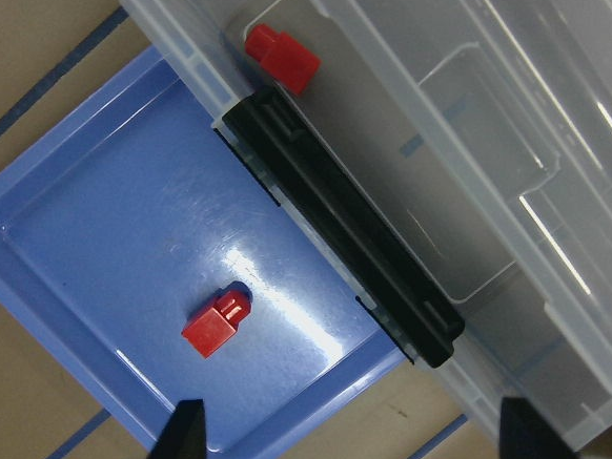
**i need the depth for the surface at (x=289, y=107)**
Somewhere near 25.7 centimeters.

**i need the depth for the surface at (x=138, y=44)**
Somewhere near 39.9 centimeters.

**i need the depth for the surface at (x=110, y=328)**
Somewhere near 44.1 centimeters.

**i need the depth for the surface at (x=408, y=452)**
Somewhere near 47.3 centimeters.

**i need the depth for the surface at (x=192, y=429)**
Somewhere near 13.1 centimeters.

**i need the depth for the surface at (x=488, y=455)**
Somewhere near 47.7 centimeters.

